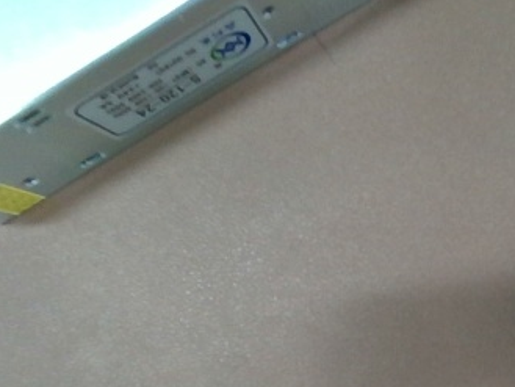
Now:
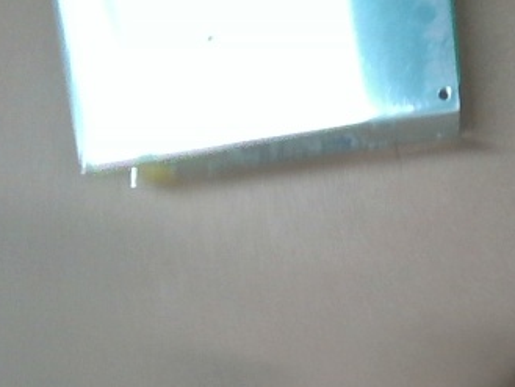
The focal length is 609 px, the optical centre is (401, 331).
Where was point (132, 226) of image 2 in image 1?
[14, 287]
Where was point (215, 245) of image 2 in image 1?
[130, 265]
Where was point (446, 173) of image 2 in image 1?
[395, 41]
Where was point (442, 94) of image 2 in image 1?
out of view
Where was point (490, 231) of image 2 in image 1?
[484, 91]
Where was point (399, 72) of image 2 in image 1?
out of view
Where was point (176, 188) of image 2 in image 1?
[52, 214]
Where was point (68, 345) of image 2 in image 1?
out of view
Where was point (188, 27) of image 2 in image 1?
out of view
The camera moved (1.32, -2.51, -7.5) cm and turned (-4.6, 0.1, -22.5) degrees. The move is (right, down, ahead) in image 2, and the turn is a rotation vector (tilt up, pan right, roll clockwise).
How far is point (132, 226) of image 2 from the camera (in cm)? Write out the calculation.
In image 1: (14, 287)
Lens distortion: small
Corrected for the turn = (14, 287) rotated by (4.6, -0.1, 22.5) degrees = (62, 90)
Parallax in y = 90 - 226 = -136 px
Pixels from centre = 90 - 331 = -241 px
Depth = (focal length * move down - pixels from centre * move ahead) / parallax = (609 * (-2.51) - (-241) * (-7.5)) / (-136) = (-1528.59 - 1807.5) / (-136) = -3336.09 / (-136) = 24.5 cm
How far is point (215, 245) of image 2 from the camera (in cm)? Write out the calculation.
In image 1: (130, 265)
Lens distortion: small
Corrected for the turn = (130, 265) rotated by (4.6, -0.1, 22.5) degrees = (180, 115)
Parallax in y = 115 - 245 = -130 px
Pixels from centre = 115 - 331 = -216 px
Depth = (focal length * move down - pixels from centre * move ahead) / parallax = (609 * (-2.51) - (-216) * (-7.5)) / (-130) = (-1528.59 - 1620) / (-130) = -3148.59 / (-130) = 24.2 cm
